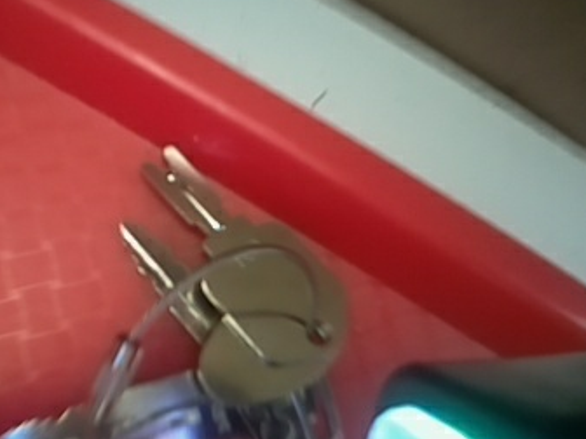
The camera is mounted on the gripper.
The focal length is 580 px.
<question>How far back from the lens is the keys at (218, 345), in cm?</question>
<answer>10.7</answer>
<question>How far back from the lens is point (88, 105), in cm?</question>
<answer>11.9</answer>
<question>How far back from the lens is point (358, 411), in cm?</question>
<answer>12.2</answer>
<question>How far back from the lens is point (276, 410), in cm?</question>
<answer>10.8</answer>
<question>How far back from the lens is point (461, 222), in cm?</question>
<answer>12.2</answer>
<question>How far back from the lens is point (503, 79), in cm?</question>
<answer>15.5</answer>
